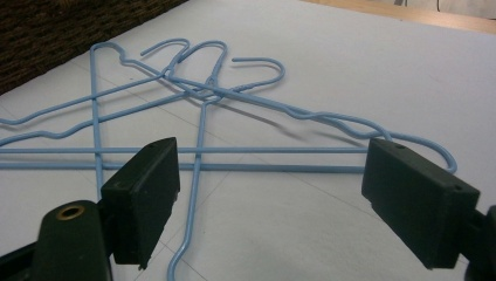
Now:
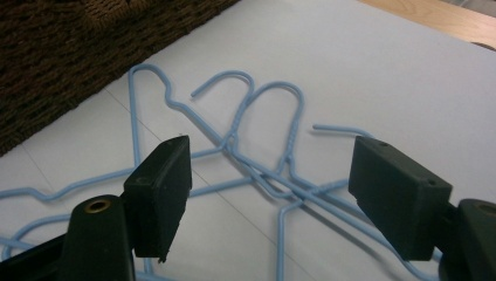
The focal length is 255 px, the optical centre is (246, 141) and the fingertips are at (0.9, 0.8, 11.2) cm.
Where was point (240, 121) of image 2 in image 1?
[177, 64]
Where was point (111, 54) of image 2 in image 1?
[75, 31]
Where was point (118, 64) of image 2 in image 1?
[81, 41]
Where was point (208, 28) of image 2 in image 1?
[157, 20]
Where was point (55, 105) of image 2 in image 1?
[25, 68]
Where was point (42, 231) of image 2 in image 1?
[9, 147]
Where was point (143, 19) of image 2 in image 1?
[101, 6]
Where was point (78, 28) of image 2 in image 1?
[47, 3]
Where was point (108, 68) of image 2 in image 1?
[72, 42]
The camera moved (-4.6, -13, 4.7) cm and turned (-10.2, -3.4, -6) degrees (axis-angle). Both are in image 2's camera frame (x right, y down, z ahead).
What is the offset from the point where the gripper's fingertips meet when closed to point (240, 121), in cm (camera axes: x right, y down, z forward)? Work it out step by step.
In image 1: (177, 64)
Lens distortion: small
With the camera's turn undone = (177, 64) rotated by (10.2, 3.4, 6) degrees = (200, 6)
Disparity in y = 6 - 121 = -115 px
Pixels from centre = 6 - 141 = -135 px
Depth = (focal length * move down - pixels from centre * move ahead) / disparity = (255 * (-13) - (-135) * 4.7) / (-115) = (-3315 - (-634.5)) / (-115) = -2680.5 / (-115) = 23.3 cm
Right of the camera = (x - centre x) * depth / focal length = (240 - 246) * 23.3 / 255 = -0.5 cm
Down from the camera = (y - centre y) * depth / focal length = (121 - 141) * 23.3 / 255 = -1.8 cm
Offset = (right, down, depth) - fingertips = (-0.5, -1.8, 23.3) - (0.9, 0.8, 11.2) = (-1.4, -2.6, 12.1) cm
Between the fingers? no
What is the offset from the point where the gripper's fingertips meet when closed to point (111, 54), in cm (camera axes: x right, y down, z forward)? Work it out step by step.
In image 1: (75, 31)
Lens distortion: small
With the camera's turn undone = (75, 31) rotated by (10.2, 3.4, 6) degrees = (95, -41)
Disparity in y = -41 - 54 = -95 px
Pixels from centre = -41 - 141 = -182 px
Depth = (focal length * move down - pixels from centre * move ahead) / disparity = (255 * (-13) - (-182) * 4.7) / (-95) = (-3315 - (-855.4)) / (-95) = -2459.6 / (-95) = 25.9 cm
Right of the camera ≈ -13.9 cm
Down from the camera ≈ -8.9 cm
Offset = (right, down, depth) - fingertips = (-13.9, -8.9, 25.9) - (0.9, 0.8, 11.2) = (-14.8, -9.7, 14.7) cm
Between the fingers? no
